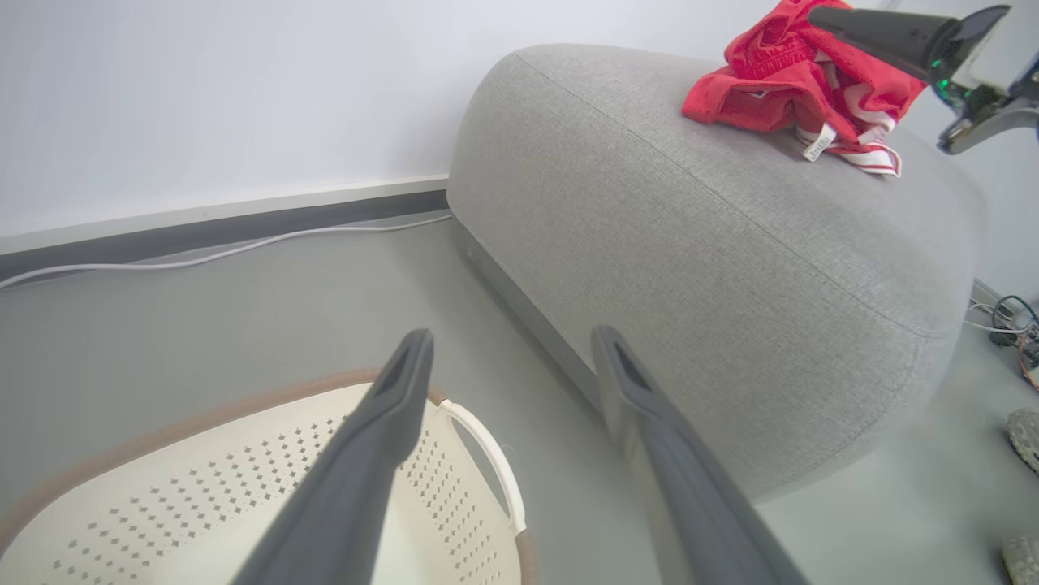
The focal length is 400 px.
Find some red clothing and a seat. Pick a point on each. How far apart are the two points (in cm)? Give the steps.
Red clothing: pixel (780, 80), depth ≈ 34.2 cm
Seat: pixel (691, 227), depth ≈ 33.8 cm
Offset in the image plane ≈ 15.7 cm
Depth offset = 34.2 − 33.8 = 0.4 cm
Distance = √(offset in the image plane² + depth offset²) = √(15.7² + 0.4²) = 15.7 cm
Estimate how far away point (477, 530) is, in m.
0.32
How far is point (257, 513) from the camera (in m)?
0.36
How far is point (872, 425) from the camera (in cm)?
29.1
